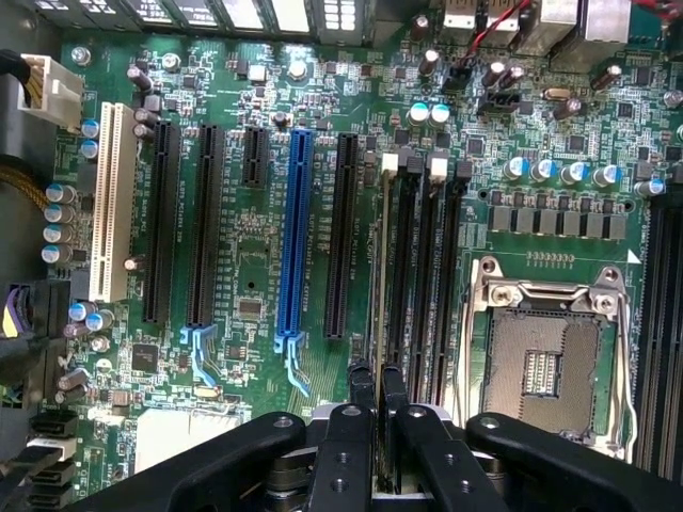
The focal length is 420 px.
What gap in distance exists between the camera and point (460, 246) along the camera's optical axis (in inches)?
7.48

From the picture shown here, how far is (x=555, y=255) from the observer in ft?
0.62

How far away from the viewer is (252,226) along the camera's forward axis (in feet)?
0.63

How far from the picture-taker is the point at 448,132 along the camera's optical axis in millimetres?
189

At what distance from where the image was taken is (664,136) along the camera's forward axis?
18.7 centimetres

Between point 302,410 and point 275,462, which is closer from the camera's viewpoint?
point 275,462

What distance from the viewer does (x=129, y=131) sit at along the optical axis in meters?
0.18

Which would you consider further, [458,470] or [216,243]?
[216,243]

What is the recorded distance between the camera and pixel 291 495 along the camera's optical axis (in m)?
0.10

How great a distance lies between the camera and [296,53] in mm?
190

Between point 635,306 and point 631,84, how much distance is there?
101mm

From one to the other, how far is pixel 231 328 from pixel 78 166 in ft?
0.34

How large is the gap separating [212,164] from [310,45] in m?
0.07

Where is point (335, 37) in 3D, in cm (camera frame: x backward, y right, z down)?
(-18.4, -0.2, -9.8)

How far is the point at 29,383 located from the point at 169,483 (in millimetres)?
137

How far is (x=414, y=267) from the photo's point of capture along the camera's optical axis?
189 mm

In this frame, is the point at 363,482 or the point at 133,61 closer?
the point at 363,482

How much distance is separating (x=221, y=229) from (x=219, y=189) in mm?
18

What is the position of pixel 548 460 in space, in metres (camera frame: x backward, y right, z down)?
(-0.087, 0.043, 0.042)

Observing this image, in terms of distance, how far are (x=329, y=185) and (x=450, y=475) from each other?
13.7cm

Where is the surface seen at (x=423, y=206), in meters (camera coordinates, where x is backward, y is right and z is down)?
(-0.186, 0.036, -0.024)
